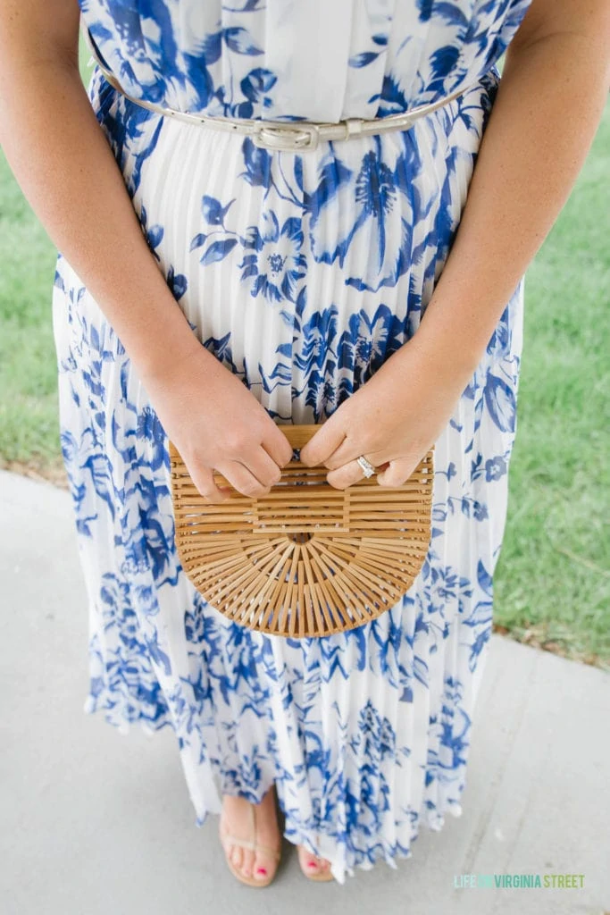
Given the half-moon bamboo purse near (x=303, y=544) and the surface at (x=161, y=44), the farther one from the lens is the half-moon bamboo purse near (x=303, y=544).
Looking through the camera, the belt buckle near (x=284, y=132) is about 1078 mm away.
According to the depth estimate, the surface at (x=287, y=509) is 1209 mm from the camera.
